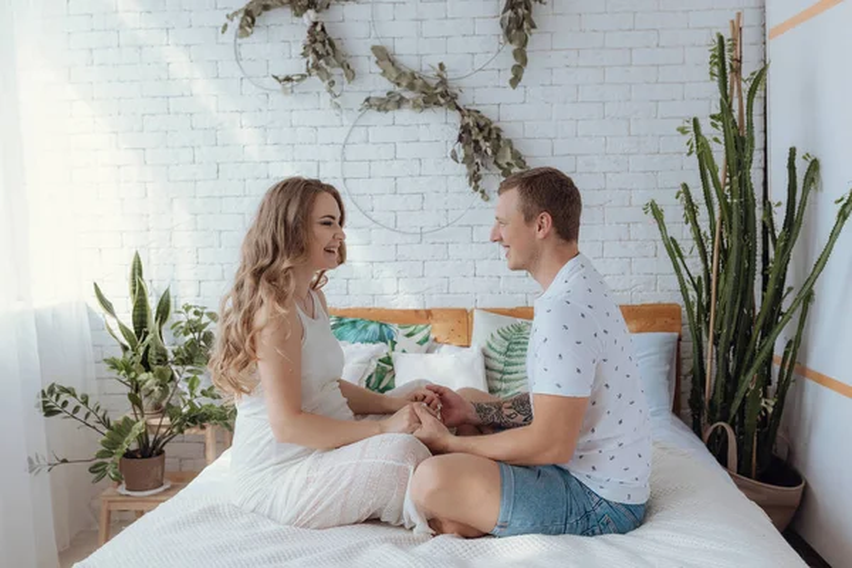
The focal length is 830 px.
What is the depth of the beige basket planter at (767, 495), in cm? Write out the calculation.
Edges: (729, 473), (784, 530)
Real size ≈ 31.5 cm
Size in pixels = √((784 − 729)² + (530 − 473)²) = 79 px
Depth = focal length × real size ÷ size in pixels = 830 × 31.5 ÷ 79 = 330.9 cm
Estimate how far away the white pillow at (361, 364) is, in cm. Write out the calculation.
Edges: (341, 349), (388, 349)
Real size ≈ 19.6 cm
Size in pixels = 388 − 341 = 47 px
Depth = focal length × real size ÷ size in pixels = 830 × 19.6 ÷ 47 = 346.1 cm
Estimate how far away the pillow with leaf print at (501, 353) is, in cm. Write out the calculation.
Edges: (501, 314), (501, 396)
Real size ≈ 35.0 cm
Size in pixels = 396 − 314 = 82 px
Depth = focal length × real size ÷ size in pixels = 830 × 35.0 ÷ 82 = 354.3 cm
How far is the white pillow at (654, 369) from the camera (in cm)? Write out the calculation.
Edges: (654, 332), (654, 416)
Real size ≈ 35.9 cm
Size in pixels = 416 − 332 = 84 px
Depth = focal length × real size ÷ size in pixels = 830 × 35.9 ÷ 84 = 354.7 cm
